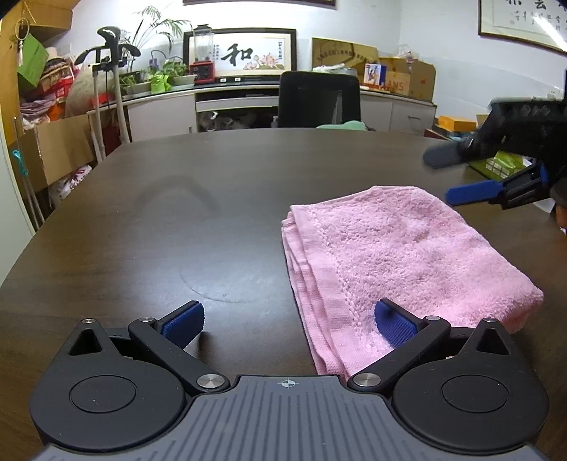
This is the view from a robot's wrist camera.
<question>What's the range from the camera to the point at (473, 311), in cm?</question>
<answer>12.3 cm.</answer>
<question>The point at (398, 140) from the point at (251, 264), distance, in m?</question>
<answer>0.532 m.</answer>
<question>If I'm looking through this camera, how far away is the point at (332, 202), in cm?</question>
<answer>21.1 cm.</answer>
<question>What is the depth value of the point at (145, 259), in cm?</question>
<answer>19.6 cm.</answer>
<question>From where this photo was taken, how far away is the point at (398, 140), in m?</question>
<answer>0.566 m.</answer>
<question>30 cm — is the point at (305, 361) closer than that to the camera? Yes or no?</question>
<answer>Yes.</answer>
